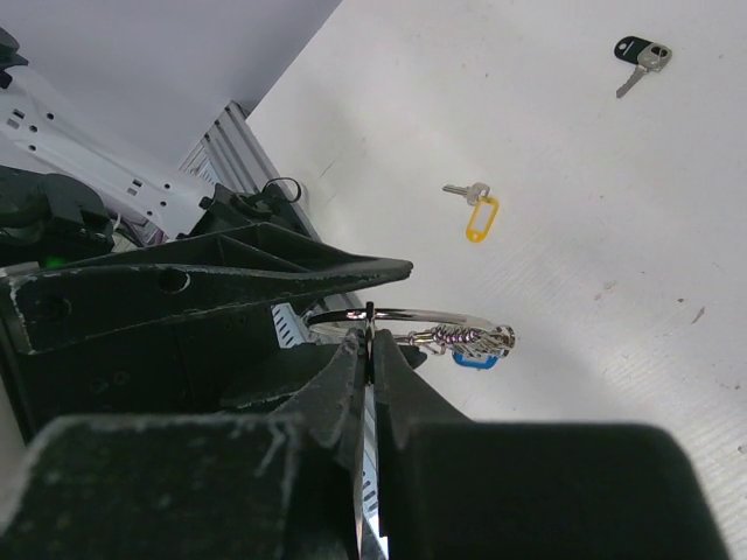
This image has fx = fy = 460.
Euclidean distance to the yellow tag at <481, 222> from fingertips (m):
0.344
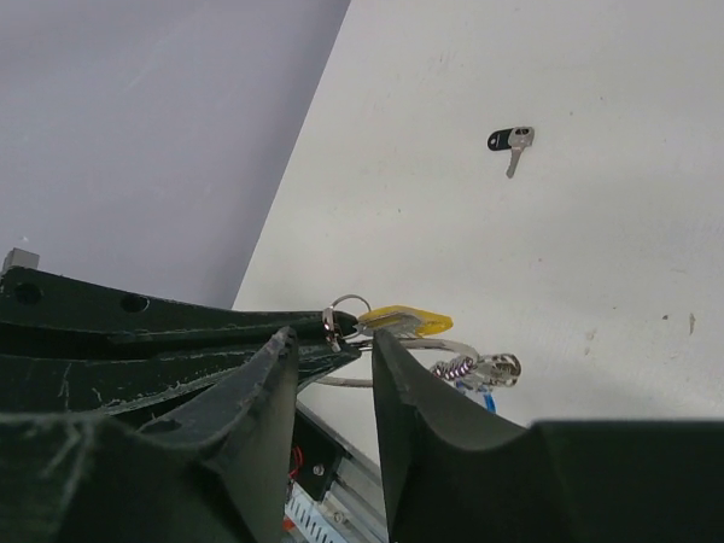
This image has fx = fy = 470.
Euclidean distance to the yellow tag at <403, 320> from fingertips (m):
0.035
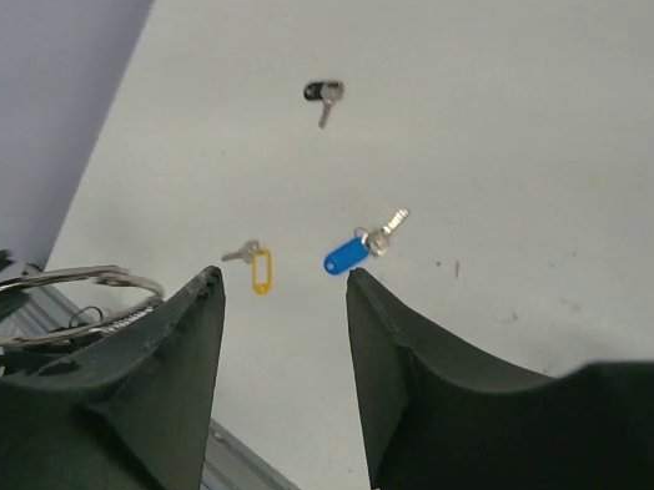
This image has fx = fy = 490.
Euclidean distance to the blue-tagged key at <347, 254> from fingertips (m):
0.312
